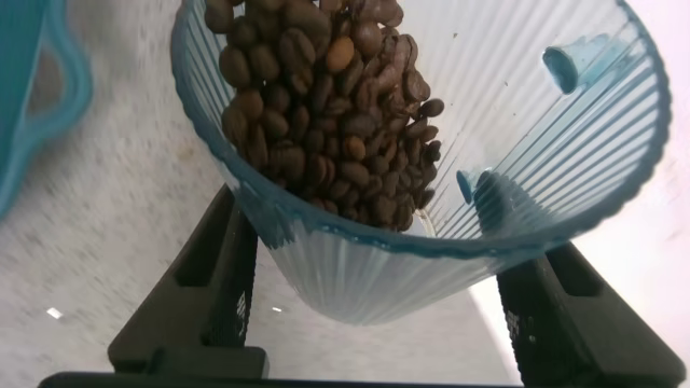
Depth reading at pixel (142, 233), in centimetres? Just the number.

24.1

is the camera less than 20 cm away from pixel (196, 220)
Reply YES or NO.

NO.

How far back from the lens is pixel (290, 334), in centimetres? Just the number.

32.7

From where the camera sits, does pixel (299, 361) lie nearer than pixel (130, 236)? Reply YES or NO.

NO.

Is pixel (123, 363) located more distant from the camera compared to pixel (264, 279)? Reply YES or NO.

NO.

